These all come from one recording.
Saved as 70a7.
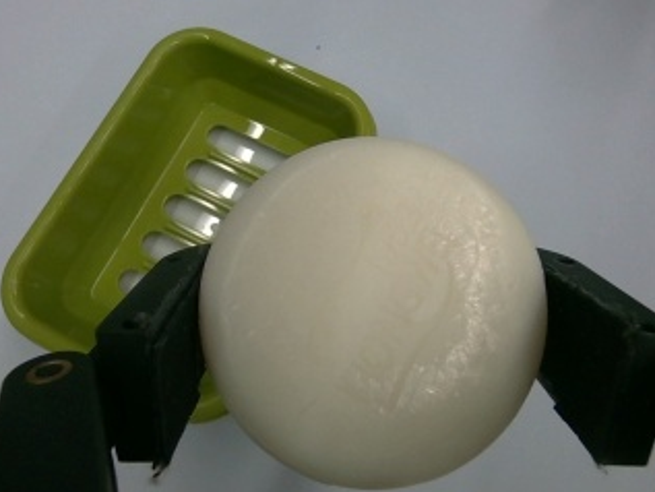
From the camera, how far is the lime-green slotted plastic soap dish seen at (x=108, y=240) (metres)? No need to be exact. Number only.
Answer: 0.18
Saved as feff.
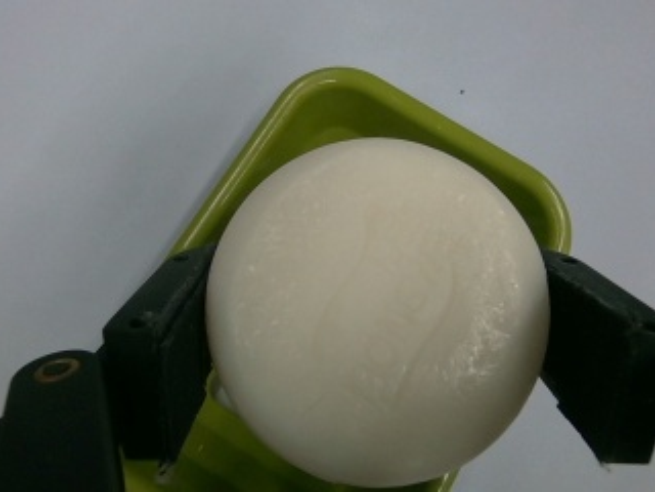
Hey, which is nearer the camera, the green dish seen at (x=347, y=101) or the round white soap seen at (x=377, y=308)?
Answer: round white soap
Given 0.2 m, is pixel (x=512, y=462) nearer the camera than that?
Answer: yes
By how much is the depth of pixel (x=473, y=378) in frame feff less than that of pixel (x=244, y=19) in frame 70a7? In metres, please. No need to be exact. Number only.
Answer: 0.15
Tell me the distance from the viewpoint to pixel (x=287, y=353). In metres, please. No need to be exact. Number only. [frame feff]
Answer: 0.07
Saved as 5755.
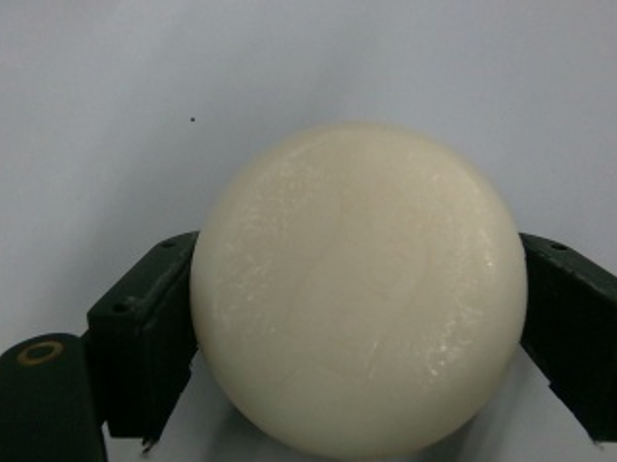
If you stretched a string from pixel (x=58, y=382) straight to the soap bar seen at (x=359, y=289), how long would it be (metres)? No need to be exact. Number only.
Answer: 0.04
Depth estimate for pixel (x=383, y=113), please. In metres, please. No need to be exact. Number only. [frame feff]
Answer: 0.14
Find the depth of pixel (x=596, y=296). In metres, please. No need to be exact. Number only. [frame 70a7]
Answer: 0.07
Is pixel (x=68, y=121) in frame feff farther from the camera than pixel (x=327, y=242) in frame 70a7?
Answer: yes
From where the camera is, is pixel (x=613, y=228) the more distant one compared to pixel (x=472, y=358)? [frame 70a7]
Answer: yes
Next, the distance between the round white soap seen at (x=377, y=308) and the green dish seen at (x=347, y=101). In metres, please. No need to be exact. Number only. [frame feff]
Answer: 0.09
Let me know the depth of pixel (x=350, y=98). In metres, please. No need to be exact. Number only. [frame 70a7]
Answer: 0.17
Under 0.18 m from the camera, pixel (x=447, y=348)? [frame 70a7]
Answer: yes
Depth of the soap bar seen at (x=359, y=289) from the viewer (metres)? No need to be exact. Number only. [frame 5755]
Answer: 0.07
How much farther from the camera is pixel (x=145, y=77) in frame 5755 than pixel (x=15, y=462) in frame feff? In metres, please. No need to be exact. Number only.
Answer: 0.08
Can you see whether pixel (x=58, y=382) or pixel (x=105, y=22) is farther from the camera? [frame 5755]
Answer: pixel (x=105, y=22)
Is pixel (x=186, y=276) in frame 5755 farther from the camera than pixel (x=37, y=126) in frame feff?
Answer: no
